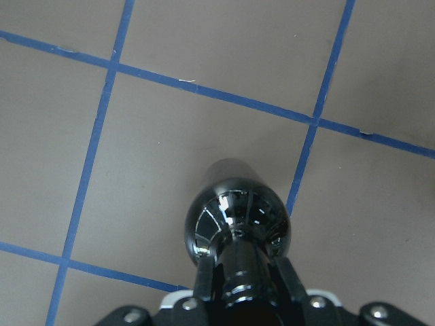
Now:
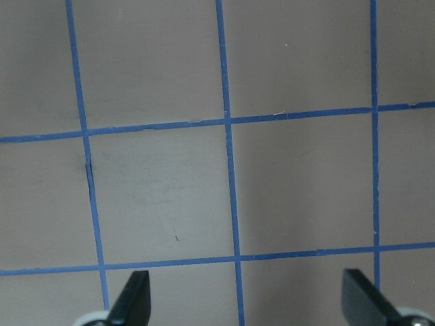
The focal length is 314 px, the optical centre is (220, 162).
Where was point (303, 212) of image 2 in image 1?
[177, 227]
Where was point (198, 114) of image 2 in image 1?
[74, 41]
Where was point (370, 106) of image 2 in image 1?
[310, 115]
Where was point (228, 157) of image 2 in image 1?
[98, 116]
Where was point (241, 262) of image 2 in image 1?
[69, 270]
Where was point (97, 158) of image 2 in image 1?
out of view
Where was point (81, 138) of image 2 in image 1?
out of view
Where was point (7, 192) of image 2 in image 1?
out of view
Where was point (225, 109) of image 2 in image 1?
[115, 47]
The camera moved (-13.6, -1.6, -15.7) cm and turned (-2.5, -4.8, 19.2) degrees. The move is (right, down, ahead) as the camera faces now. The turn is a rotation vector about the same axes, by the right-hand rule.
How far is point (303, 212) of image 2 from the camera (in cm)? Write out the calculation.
In image 1: (177, 227)
Lens distortion: small
With the camera's turn undone = (177, 227) rotated by (2.5, 4.8, -19.2) degrees = (224, 219)
Shift in x = 224 - 303 = -79 px
Pixels from centre = 224 - 220 = 4 px
Depth = (focal length * move right - pixels from centre * move ahead) / shift = (314 * (-13.6) - 4 * (-15.7)) / (-79) = (-4270.4 - (-62.8)) / (-79) = -4207.6 / (-79) = 53.3 cm
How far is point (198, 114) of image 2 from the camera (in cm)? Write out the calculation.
In image 1: (74, 41)
Lens distortion: small
With the camera's turn undone = (74, 41) rotated by (2.5, 4.8, -19.2) degrees = (70, 80)
Shift in x = 70 - 198 = -128 px
Pixels from centre = 70 - 220 = -150 px
Depth = (focal length * move right - pixels from centre * move ahead) / shift = (314 * (-13.6) - (-150) * (-15.7)) / (-128) = (-4270.4 - 2355) / (-128) = -6625.4 / (-128) = 51.8 cm
